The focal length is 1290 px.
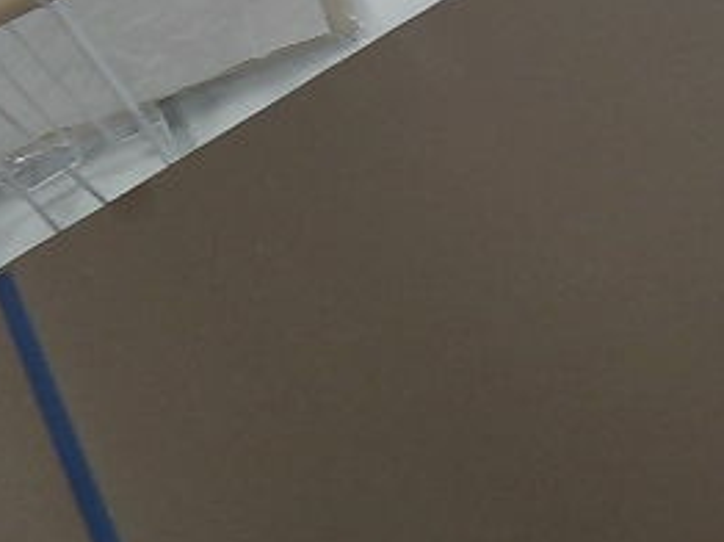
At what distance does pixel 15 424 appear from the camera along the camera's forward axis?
56.0 cm

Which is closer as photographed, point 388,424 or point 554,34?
point 388,424

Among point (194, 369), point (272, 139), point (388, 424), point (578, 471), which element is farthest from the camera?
point (272, 139)

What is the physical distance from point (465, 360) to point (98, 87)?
13.40 inches

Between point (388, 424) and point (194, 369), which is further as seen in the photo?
point (194, 369)

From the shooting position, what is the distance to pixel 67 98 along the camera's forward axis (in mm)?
756

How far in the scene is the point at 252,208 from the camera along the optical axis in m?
0.576

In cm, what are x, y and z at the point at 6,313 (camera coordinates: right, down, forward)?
(-15.6, 1.8, 58.8)

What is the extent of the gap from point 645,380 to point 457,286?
3.46 inches

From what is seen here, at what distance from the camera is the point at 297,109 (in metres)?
0.595

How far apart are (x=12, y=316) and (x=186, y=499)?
5.04 inches

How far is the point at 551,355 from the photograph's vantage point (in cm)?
50.4

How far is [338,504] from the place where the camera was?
19.76 inches

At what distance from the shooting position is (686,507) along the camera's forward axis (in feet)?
1.518

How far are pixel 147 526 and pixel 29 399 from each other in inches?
3.36

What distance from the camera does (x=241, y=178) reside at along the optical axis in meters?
0.586

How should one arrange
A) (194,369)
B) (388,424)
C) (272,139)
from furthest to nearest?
(272,139)
(194,369)
(388,424)

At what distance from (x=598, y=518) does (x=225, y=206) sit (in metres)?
0.219

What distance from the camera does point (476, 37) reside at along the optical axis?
0.584 metres

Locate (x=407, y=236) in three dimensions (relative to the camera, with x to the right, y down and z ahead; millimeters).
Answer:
(20, -15, 548)

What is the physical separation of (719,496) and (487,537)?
86 mm

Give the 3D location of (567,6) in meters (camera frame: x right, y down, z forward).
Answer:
(0.094, -0.121, 0.578)
